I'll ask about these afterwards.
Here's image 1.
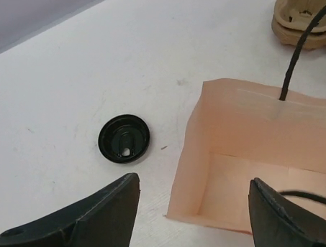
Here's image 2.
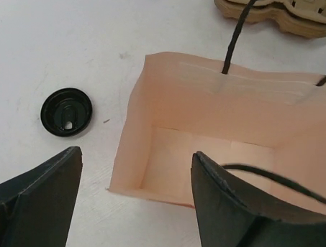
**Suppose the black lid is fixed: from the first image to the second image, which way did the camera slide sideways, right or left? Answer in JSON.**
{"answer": "right"}

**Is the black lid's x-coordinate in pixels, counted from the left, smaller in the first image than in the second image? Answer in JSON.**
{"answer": "no"}

